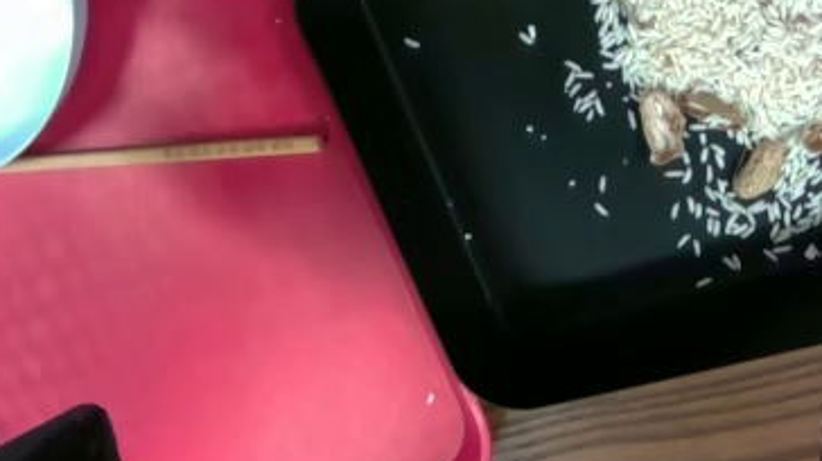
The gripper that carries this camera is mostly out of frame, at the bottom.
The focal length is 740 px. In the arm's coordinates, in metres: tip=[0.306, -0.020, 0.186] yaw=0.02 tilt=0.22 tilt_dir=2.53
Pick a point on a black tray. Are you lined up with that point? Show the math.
Black tray: pixel (572, 312)
Going straight down, the gripper lands at: (563, 120)
Error right in the image: about 0.006 m
Error up in the image: about -0.081 m
Image right, in the arm's axes = (cos(yaw), sin(yaw)) = (cos(0.02), sin(0.02)) = (1.000, 0.020)
Image up, in the arm's axes = (-sin(yaw), cos(yaw)) = (-0.020, 1.000)
Move = error right * image right + error up * image up = 0.006 * (1.000, 0.020) + (-0.081) * (-0.020, 1.000) = (0.008, -0.081) m
Target = tip + move = (0.306, -0.020) + (0.008, -0.081) = (0.314, -0.101) m
Distance to move = sqrt(0.008^2 + (-0.081)^2) = 0.081 m
Lined up (within 0.02 m)? 0.081 >= 0.02, so no
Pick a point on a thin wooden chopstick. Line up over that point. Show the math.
Thin wooden chopstick: pixel (276, 145)
Going straight down, the gripper lands at: (563, 120)
Error right in the image: about -0.117 m
Error up in the image: about -0.017 m
Image right, in the arm's axes = (cos(yaw), sin(yaw)) = (cos(0.02), sin(0.02)) = (1.000, 0.020)
Image up, in the arm's axes = (-sin(yaw), cos(yaw)) = (-0.020, 1.000)
Move = error right * image right + error up * image up = -0.117 * (1.000, 0.020) + (-0.017) * (-0.020, 1.000) = (-0.117, -0.019) m
Target = tip + move = (0.306, -0.020) + (-0.117, -0.019) = (0.189, -0.039) m
Distance to move = sqrt((-0.117)^2 + (-0.019)^2) = 0.119 m
Lined up to begin with (within 0.02 m)? 0.119 >= 0.02, so no
